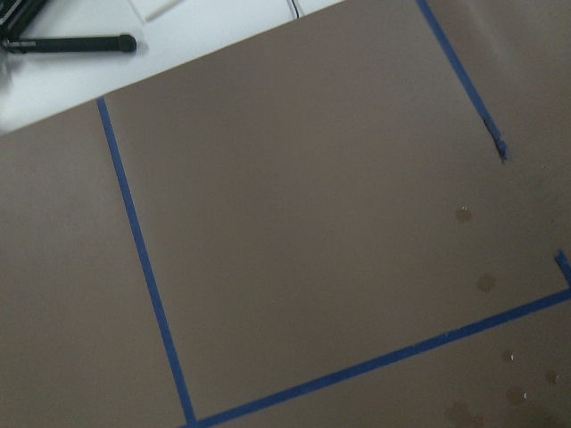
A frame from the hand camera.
Is it the case that the spot at (247, 29) is closer to the camera than the spot at (538, 374)? (Y/N) Answer: N
Taking depth into account, what's the distance between the spot at (533, 227) and the spot at (243, 96) in inches? Answer: 13.1
distance camera the spot at (243, 96)
Report lengths in inches. Answer: 18.4
Tell me the distance between the camera and the spot at (439, 127). Report lengths in inches. Answer: 17.4
Estimate the real-world distance between the spot at (323, 178) and the spot at (538, 374). Report lengths in inches. Answer: 10.9
